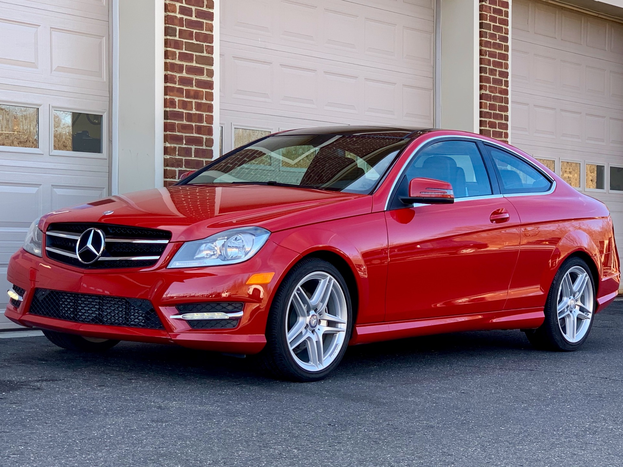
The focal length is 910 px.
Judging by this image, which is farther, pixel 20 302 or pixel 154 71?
pixel 154 71

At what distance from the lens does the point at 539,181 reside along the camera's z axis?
257 inches

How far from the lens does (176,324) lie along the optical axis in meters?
4.38

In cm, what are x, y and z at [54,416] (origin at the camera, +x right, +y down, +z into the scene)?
(-105, 75, 372)

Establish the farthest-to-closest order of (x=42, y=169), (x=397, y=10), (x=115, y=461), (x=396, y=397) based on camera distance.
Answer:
(x=397, y=10) → (x=42, y=169) → (x=396, y=397) → (x=115, y=461)

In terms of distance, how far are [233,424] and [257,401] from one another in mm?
458

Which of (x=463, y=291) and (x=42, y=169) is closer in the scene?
(x=463, y=291)

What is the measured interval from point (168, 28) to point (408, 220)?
3.46 metres

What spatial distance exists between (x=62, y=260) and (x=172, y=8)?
3.60 meters

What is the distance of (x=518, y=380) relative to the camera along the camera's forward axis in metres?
5.14

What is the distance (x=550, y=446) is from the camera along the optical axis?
358 cm

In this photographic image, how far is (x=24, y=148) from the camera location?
7.36 m

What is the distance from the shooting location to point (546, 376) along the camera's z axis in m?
5.34

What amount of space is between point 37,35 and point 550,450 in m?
5.61

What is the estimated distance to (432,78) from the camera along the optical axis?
35.4 feet

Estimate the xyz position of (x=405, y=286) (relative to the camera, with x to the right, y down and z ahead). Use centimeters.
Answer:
(53, 30, 520)

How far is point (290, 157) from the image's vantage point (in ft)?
19.2

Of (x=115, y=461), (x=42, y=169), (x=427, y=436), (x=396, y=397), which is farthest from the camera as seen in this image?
(x=42, y=169)

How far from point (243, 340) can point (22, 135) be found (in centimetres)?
380

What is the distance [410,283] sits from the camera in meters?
5.22

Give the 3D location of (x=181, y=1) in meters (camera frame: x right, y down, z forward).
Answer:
(-1.11, -1.98, 7.77)

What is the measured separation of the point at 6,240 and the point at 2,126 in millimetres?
906
